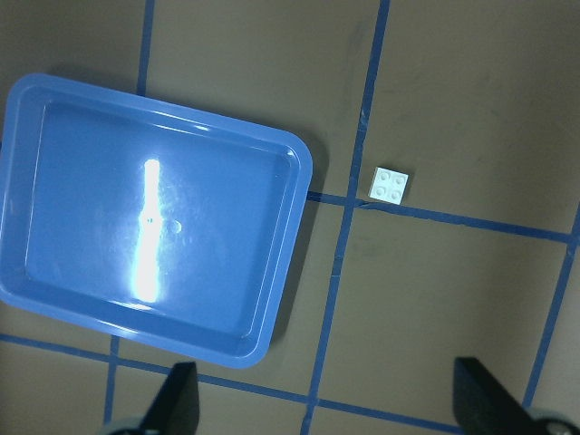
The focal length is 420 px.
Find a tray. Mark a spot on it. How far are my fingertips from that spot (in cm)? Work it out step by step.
Where the fingertips would meet: at (322, 369), depth ≈ 16.0 cm
Tray: at (151, 212), depth ≈ 48.0 cm
Ahead = object depth - fingertip depth = 48.0 - 16.0 = 32.0 cm
Right of the fingertips ≈ -17.1 cm
Down from the fingertips ≈ -6.3 cm
Distance = √(ahead² + right² + down²) = √(32.0² + (-17.1)² + (-6.3)²) = 36.8 cm
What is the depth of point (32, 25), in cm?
46.3
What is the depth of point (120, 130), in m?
0.469
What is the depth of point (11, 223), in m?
0.474
